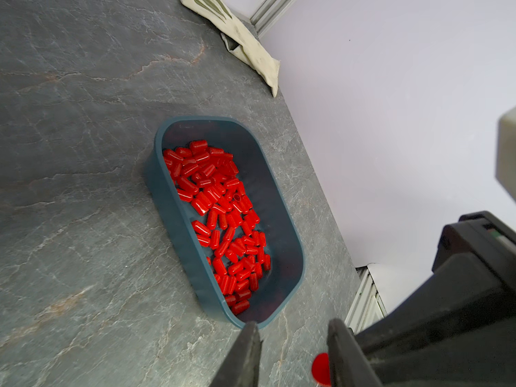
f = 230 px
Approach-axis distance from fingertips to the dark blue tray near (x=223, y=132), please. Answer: The dark blue tray near (x=223, y=132): 11.1 in.
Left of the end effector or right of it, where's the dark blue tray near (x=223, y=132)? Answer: The dark blue tray near (x=223, y=132)? left.
